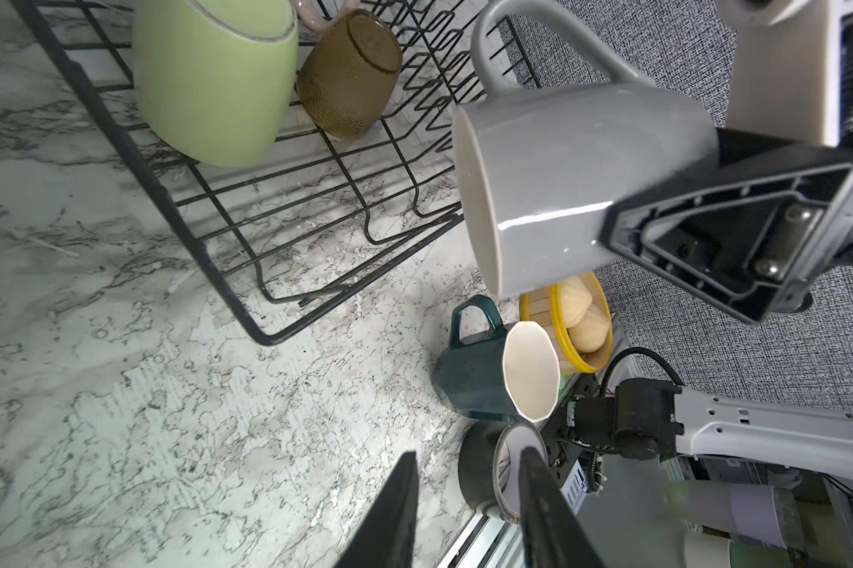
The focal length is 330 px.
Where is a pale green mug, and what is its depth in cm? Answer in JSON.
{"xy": [209, 69], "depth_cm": 17.5}
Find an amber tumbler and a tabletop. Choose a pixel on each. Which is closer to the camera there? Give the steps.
Amber tumbler: pixel (348, 75), depth ≈ 26.2 cm
Tabletop: pixel (133, 412), depth ≈ 19.9 cm
Compare the depths: 19.9 < 26.2
Answer: tabletop
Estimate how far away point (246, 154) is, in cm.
23.6
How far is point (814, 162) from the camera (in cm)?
10.8
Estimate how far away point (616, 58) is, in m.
0.141
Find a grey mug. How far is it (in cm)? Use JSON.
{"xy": [568, 181], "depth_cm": 11.7}
